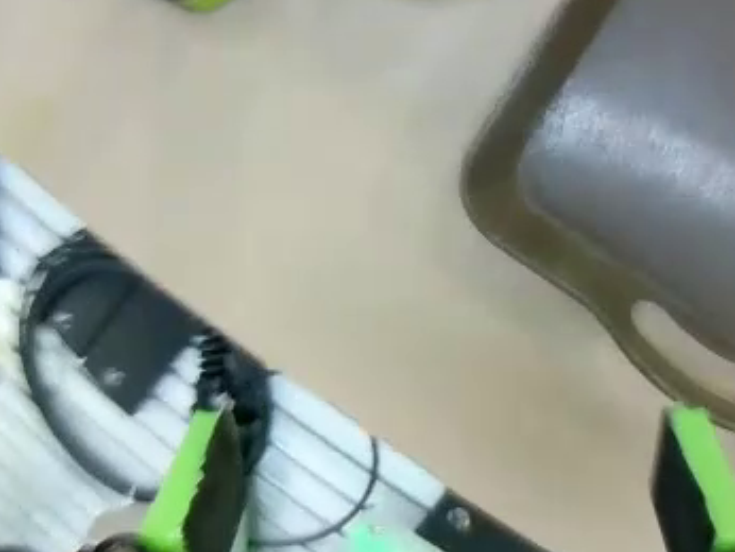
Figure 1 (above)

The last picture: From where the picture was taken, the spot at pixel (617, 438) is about 360 mm away.
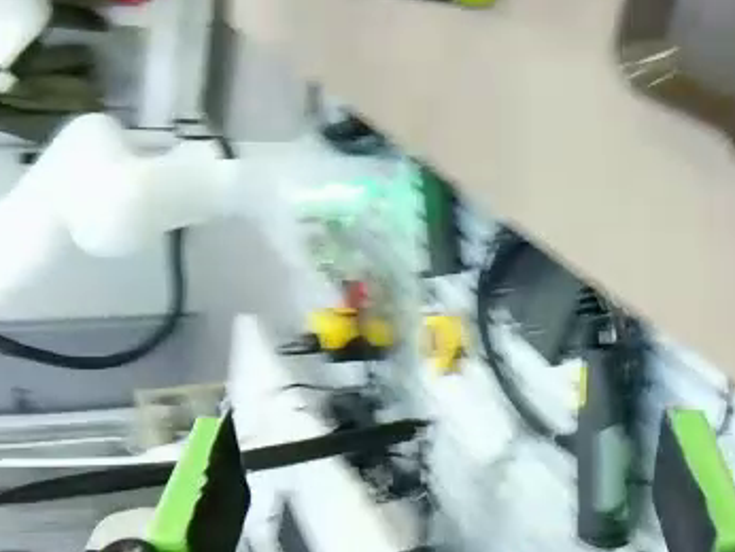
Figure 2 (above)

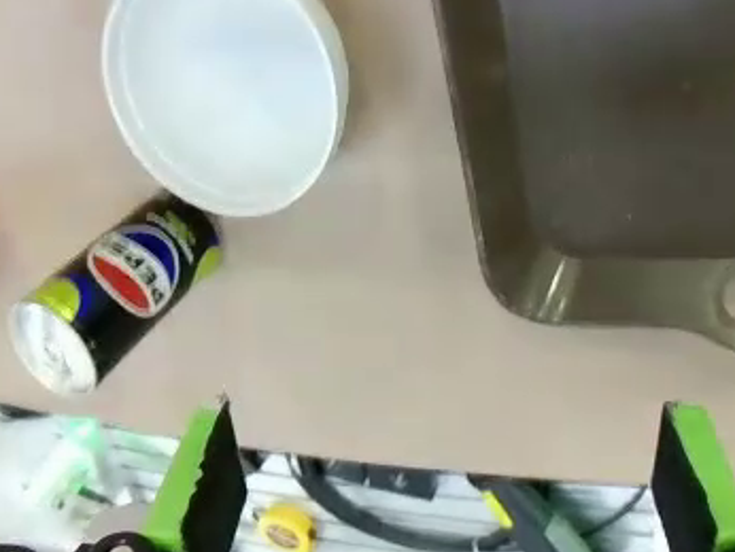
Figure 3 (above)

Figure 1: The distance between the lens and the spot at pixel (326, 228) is 383 mm.
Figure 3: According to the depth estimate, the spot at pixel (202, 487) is 121 mm from the camera.
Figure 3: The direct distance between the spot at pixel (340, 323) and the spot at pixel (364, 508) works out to 369 mm.
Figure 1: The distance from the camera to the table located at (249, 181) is 391 mm.
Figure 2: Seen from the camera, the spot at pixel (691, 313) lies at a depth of 388 mm.
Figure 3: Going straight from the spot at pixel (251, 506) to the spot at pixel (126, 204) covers 458 mm.
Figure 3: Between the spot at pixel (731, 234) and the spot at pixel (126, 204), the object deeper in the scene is the spot at pixel (126, 204).
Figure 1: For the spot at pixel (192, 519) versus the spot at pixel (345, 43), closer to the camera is the spot at pixel (192, 519).
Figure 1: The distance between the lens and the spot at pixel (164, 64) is 395 mm.
